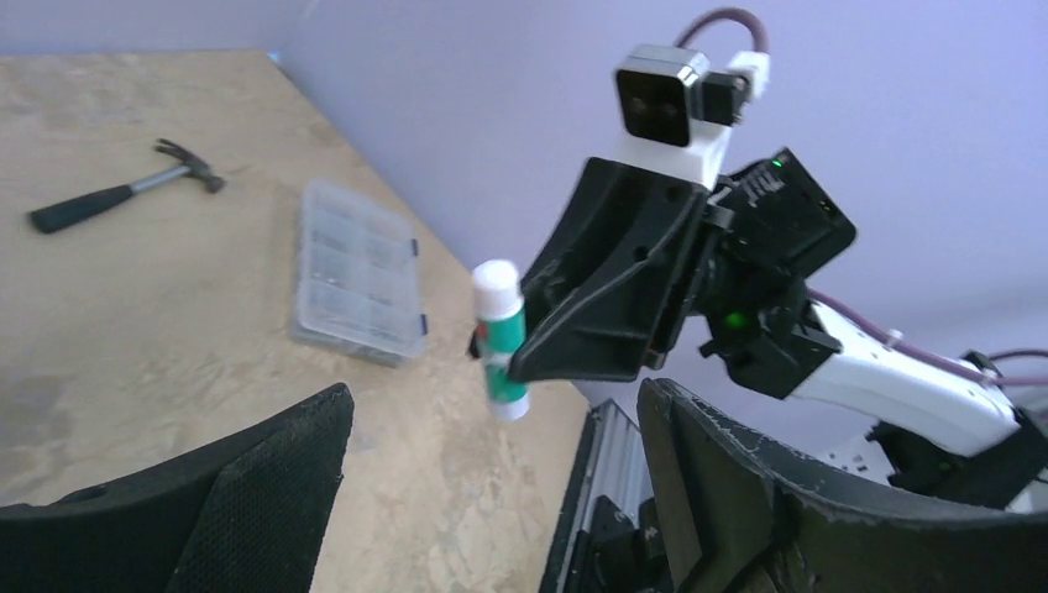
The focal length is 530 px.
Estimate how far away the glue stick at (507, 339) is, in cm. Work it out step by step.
Actual span ≈ 1.9 cm
Edge pixels: (477, 342), (524, 338)
Span in the image = sqrt((524 - 477)^2 + (342 - 338)^2) = 47 px
Depth = focal length * actual span / span in the image = 530 * 1.9 / 47 = 21.4 cm
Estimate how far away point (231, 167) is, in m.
0.575
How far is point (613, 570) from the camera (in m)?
0.616
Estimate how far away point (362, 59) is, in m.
0.752
